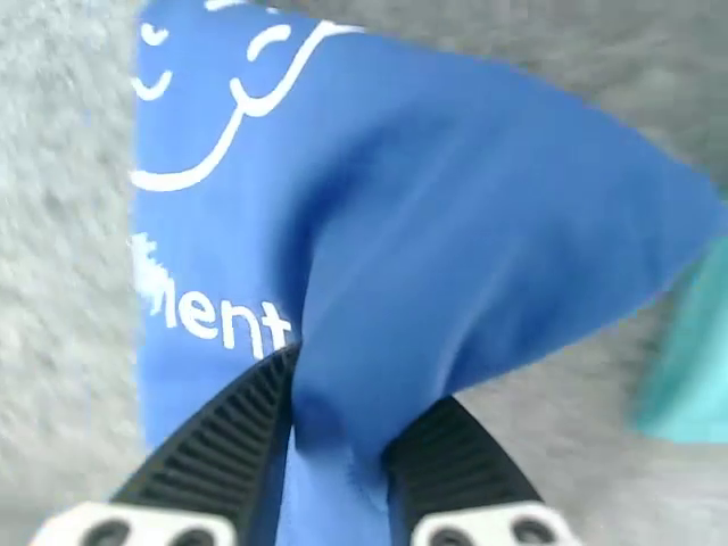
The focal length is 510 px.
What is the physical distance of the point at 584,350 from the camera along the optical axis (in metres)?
0.202

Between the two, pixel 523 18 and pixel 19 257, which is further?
pixel 19 257

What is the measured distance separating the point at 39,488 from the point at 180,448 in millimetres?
205

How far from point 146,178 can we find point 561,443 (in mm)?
193

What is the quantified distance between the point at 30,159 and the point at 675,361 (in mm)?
247

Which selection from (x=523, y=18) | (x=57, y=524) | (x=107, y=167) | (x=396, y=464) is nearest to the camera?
(x=57, y=524)

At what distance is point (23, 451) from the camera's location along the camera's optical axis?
23.1 cm

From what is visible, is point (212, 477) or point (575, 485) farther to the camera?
point (575, 485)

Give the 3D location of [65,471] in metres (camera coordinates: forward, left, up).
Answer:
(0.235, 0.142, -0.091)

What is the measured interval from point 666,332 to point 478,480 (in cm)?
14.6

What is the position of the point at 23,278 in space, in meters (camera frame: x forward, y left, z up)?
(0.196, 0.134, -0.002)

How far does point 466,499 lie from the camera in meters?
0.083

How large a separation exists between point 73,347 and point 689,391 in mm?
245

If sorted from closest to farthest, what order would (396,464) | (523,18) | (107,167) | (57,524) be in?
1. (57,524)
2. (396,464)
3. (523,18)
4. (107,167)

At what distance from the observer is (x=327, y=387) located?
12.0 cm

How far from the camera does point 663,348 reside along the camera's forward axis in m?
0.200

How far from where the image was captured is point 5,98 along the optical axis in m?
0.169

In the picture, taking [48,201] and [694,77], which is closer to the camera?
[694,77]

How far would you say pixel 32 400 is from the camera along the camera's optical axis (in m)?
0.219

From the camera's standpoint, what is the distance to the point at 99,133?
0.173 metres

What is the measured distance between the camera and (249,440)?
0.314 ft

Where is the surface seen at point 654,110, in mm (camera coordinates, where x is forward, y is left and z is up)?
(164, -89, 52)

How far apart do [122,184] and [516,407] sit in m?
0.174
